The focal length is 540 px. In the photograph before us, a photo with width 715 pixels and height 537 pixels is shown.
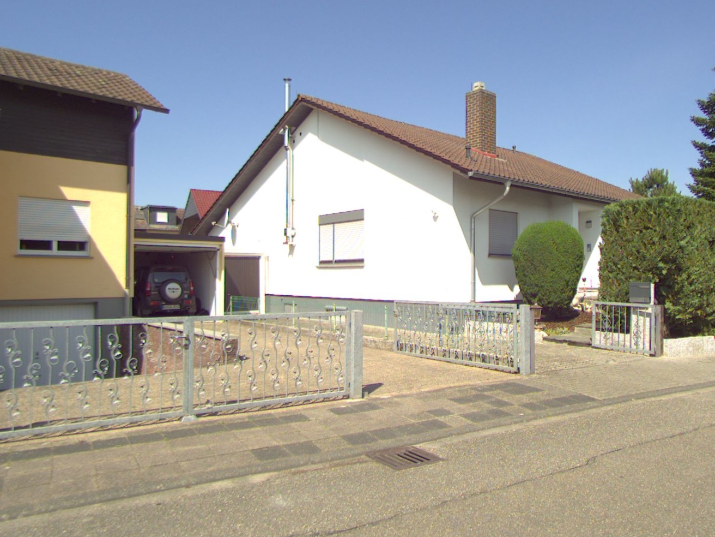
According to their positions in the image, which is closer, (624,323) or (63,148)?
(624,323)

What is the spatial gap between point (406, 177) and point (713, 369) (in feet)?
28.8

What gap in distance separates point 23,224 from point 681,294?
1426 centimetres

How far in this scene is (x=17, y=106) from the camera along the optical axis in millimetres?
12416

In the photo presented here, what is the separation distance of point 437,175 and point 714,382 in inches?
323

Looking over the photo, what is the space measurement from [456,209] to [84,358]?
1009cm

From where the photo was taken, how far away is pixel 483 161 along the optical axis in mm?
12571

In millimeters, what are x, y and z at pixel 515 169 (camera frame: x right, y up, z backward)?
(3971, 2390, -13359)

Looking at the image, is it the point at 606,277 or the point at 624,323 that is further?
the point at 624,323

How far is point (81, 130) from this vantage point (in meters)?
13.2

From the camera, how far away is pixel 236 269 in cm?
2011

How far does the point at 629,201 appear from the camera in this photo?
10804 mm

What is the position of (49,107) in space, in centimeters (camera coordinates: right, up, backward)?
(-721, 362, -1281)

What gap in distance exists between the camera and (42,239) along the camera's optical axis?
1281cm

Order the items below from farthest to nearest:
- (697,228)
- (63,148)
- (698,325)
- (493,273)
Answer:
(493,273) > (63,148) > (698,325) > (697,228)

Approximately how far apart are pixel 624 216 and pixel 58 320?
13175 millimetres

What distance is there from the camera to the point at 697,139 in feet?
59.3

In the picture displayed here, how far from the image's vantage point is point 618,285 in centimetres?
1098

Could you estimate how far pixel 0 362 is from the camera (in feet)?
41.0

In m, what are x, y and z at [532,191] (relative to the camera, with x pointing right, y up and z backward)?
(5.23, 2.22, -15.91)

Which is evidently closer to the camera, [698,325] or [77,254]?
[698,325]

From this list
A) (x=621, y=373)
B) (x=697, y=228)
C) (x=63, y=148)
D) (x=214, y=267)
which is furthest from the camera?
(x=214, y=267)

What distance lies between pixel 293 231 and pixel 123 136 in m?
6.95
